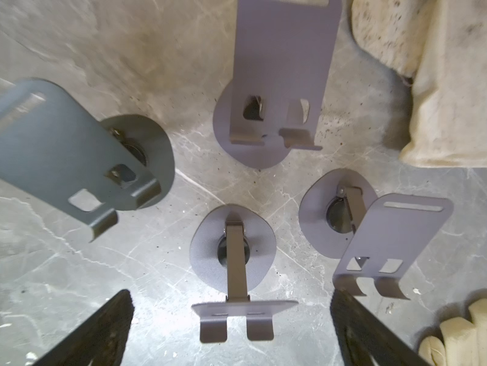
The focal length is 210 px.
Euclidean distance, fingertips → the dark grey metal phone stand @ (377, 238)? Report lengths in mm. No need to be exact.

about 124 millimetres

